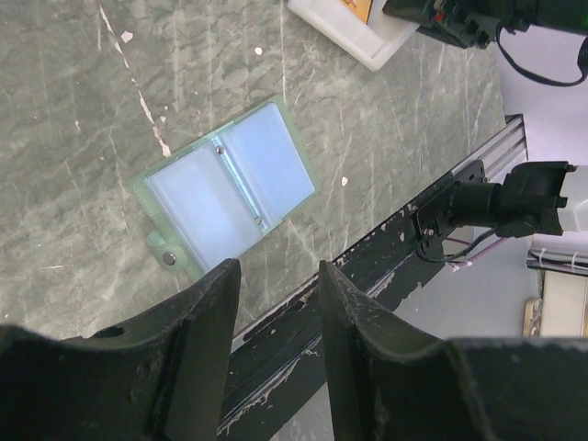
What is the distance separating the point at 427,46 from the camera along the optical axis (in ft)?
1.579

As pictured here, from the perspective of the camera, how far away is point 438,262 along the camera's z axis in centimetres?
52.5

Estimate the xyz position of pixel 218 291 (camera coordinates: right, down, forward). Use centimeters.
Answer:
(-2.4, 2.2, 11.4)

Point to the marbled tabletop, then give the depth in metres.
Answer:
(74, 110), 0.239 metres

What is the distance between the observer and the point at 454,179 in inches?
20.95

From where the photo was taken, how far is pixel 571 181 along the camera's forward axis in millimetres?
397

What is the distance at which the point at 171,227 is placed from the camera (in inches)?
11.10

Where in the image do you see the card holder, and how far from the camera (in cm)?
[225, 184], 30.0 cm

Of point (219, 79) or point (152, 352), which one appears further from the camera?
point (219, 79)

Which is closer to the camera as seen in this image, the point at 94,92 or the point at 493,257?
the point at 94,92

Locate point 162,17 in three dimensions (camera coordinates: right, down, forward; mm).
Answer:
(-99, -155, 269)

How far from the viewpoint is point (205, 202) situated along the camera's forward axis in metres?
0.289

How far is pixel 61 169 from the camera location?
236 mm

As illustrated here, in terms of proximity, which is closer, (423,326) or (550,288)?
(423,326)

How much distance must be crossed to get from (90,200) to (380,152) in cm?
31.8

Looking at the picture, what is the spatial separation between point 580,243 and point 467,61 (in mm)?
445

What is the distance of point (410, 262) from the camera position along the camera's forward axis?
1.580 ft

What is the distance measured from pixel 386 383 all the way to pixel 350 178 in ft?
1.190

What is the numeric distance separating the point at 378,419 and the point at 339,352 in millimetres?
37
